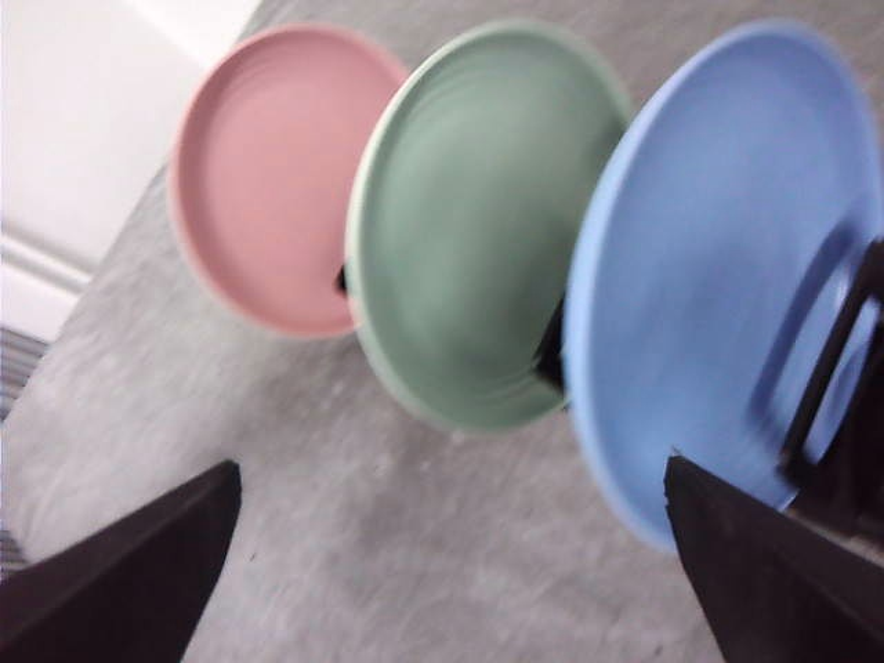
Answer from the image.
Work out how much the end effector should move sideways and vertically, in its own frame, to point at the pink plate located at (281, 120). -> 11.3 centimeters to the left, 5.1 centimeters up.
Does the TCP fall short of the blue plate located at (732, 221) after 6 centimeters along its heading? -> Yep.
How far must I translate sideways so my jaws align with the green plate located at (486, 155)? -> 1.7 centimeters to the right.
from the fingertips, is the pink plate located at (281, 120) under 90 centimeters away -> Yep.
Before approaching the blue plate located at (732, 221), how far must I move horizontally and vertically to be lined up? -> 11.7 centimeters to the right, 1.9 centimeters up.
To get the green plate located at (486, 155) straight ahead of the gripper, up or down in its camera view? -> Up.
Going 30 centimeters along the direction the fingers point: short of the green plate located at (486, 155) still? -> Nope.
